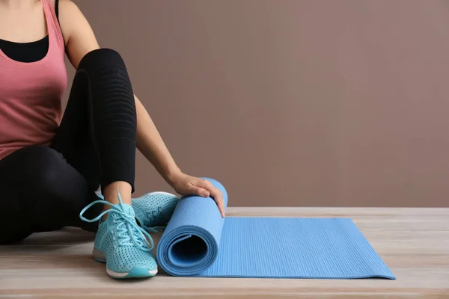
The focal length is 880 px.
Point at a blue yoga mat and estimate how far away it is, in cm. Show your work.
Location: (263, 246)
Edge pixels: (162, 237), (379, 257)
Apparent span = √((379 − 162)² + (257 − 237)²) = 218 px
Actual span ≈ 49.0 cm
Depth = focal length × actual span / apparent span = 880 × 49.0 / 218 = 197.8 cm
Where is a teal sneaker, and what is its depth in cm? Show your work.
Location: (122, 242)
Edge pixels: (99, 200), (141, 276)
Apparent span = √((141 − 99)² + (276 − 200)²) = 87 px
Actual span ≈ 18.8 cm
Depth = focal length × actual span / apparent span = 880 × 18.8 / 87 = 190.2 cm
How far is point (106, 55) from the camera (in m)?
2.04
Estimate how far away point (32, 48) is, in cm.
213.8
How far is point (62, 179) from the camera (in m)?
1.95
